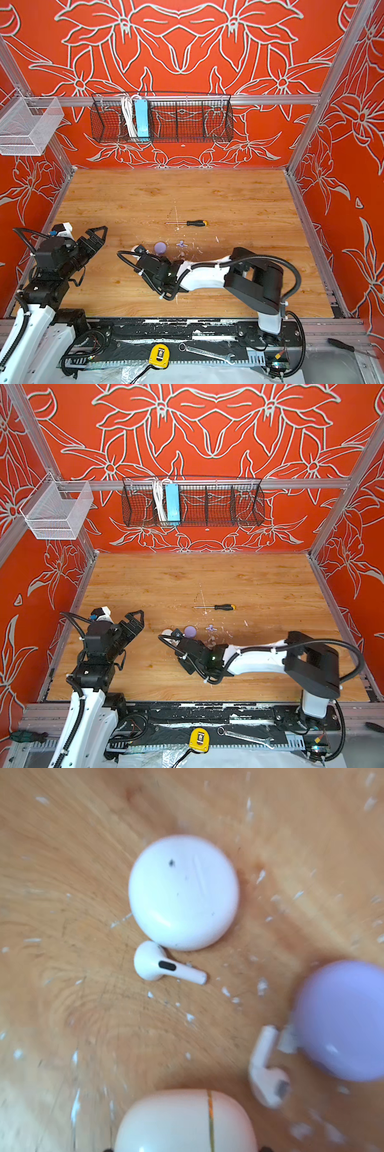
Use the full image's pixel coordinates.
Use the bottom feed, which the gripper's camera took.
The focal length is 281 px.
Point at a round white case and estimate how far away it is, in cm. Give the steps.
Position in the image: (184, 893)
Endpoints: (184, 835), (184, 951)
Span in the image = 951 − 835 = 116 px
True span ≈ 4.9 cm
Distance from the camera = focal length × true span / span in the image = 281 × 4.9 / 116 = 11.9 cm
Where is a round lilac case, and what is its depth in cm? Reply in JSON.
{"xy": [356, 1019], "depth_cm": 11.6}
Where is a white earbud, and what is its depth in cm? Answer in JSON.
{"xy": [165, 967], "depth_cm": 11.8}
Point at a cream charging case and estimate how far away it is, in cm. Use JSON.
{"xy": [185, 1150], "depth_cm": 7.8}
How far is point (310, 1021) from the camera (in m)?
0.117
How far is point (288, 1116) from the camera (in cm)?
12.4
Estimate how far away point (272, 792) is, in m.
0.161
